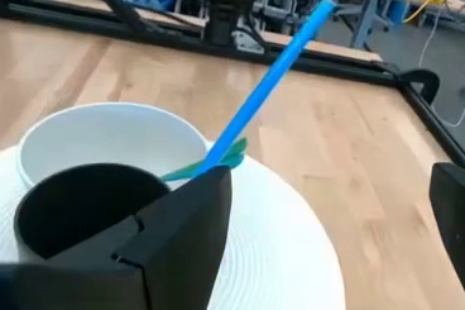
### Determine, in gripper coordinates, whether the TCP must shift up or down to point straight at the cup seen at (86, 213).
down

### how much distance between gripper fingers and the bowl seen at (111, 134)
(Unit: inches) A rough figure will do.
13

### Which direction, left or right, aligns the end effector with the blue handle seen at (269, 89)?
left

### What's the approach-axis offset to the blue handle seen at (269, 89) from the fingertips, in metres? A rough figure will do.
0.08

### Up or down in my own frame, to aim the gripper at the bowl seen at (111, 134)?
down

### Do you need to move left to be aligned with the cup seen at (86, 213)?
Yes

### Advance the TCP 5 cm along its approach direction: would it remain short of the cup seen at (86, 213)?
Yes

